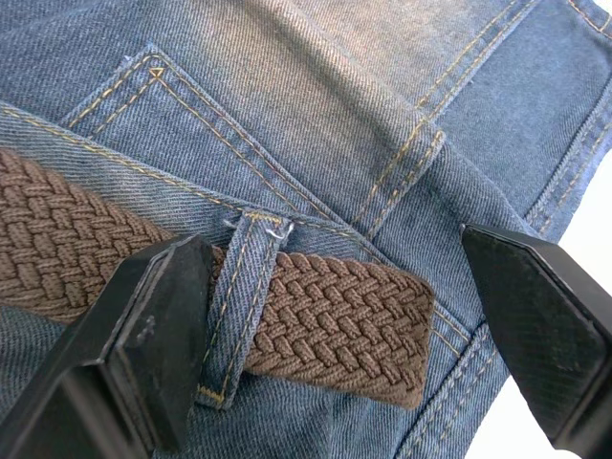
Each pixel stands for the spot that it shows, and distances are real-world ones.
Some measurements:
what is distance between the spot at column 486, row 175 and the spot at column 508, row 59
5.9 centimetres

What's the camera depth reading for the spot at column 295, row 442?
9.1 centimetres

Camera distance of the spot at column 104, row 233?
8.7 centimetres

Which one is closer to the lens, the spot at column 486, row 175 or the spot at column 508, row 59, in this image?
the spot at column 486, row 175

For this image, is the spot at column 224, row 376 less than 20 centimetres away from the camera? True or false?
true

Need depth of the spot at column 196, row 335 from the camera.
8.3 centimetres

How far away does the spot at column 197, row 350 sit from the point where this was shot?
8.3 centimetres

